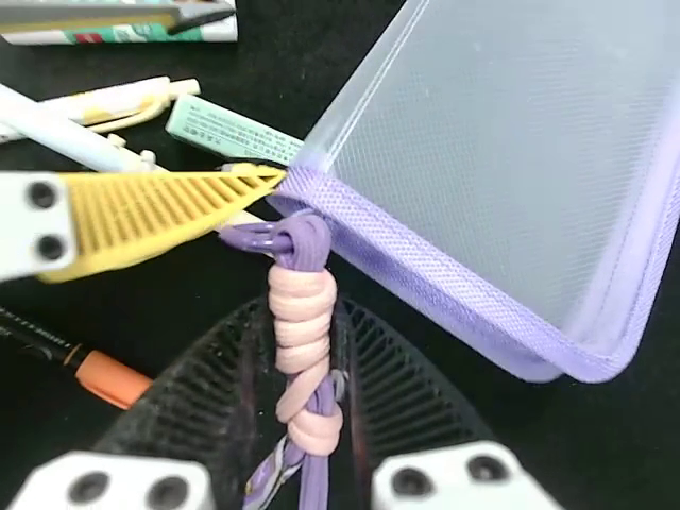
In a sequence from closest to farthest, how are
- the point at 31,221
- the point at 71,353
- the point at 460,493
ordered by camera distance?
the point at 460,493
the point at 31,221
the point at 71,353

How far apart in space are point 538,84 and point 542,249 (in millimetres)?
71

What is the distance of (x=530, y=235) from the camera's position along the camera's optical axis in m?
0.21

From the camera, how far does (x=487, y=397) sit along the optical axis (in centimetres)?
21.2

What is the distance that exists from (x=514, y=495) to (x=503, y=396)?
150mm

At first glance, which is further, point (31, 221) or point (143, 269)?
point (143, 269)

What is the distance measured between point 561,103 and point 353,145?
3.71 inches

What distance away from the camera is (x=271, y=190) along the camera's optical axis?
0.14 m

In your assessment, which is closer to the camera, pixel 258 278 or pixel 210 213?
pixel 210 213

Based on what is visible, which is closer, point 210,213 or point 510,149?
point 210,213

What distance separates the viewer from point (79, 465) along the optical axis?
74 millimetres

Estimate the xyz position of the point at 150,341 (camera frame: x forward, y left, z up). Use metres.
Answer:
(0.195, 0.074, -0.037)

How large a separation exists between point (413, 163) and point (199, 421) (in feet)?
0.47

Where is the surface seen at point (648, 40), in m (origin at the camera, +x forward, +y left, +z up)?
(0.214, -0.140, 0.093)

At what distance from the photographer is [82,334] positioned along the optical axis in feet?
0.63

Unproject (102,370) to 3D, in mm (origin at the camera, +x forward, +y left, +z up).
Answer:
(186, 89, -46)

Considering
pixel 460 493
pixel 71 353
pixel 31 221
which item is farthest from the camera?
pixel 71 353

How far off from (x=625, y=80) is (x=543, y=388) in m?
0.14

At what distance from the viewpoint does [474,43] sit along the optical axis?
204 millimetres

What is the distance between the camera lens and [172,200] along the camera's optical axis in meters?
0.12

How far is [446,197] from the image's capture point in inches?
8.02

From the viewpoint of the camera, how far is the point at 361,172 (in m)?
0.20

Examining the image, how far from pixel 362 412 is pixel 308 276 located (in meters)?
0.04
